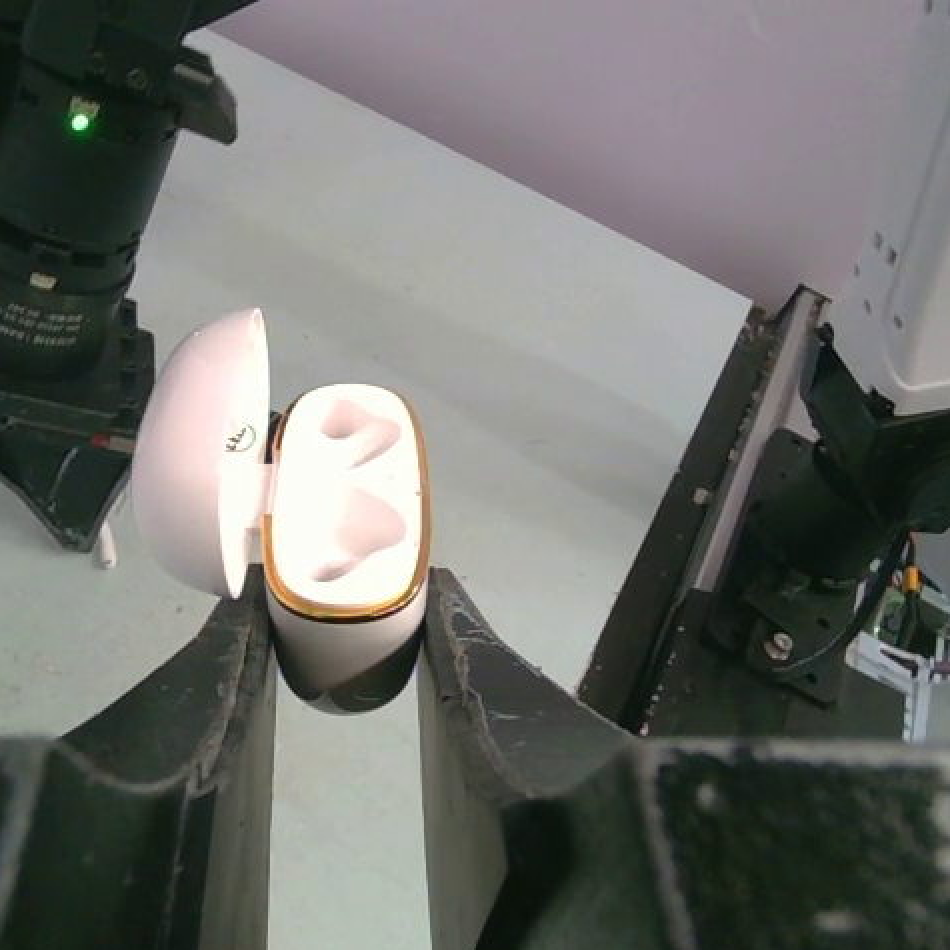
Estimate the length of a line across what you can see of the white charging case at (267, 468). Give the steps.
Real span: about 4.9 cm
Edge pixels: (163, 368), (423, 617)
Apparent span = sqrt((423 - 163)^2 + (617 - 368)^2) = 360 px
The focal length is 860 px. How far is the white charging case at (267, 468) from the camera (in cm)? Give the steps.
Depth = focal length * real span / apparent span = 860 * 4.9 / 360 = 11.7 cm
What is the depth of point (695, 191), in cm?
70.6
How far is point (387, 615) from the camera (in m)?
0.109
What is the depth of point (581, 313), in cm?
61.5
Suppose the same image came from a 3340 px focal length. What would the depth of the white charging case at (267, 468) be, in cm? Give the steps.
Depth = focal length * real span / apparent span = 3340 * 4.9 / 360 = 45.5 cm
